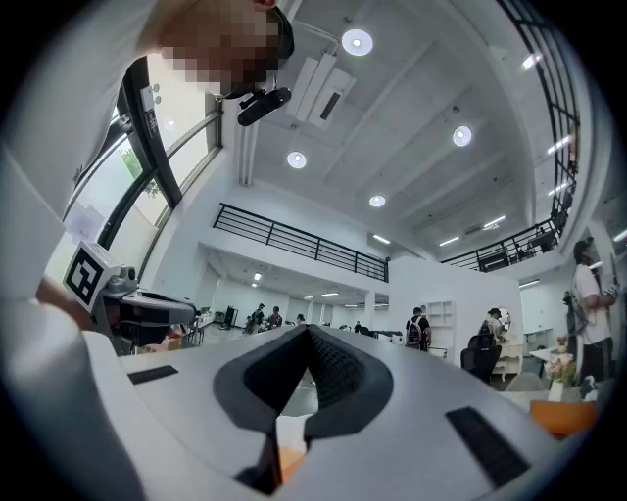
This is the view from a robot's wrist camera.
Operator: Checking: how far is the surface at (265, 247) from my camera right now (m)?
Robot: 3.90
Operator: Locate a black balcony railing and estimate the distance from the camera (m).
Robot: (293, 239), 4.52 m
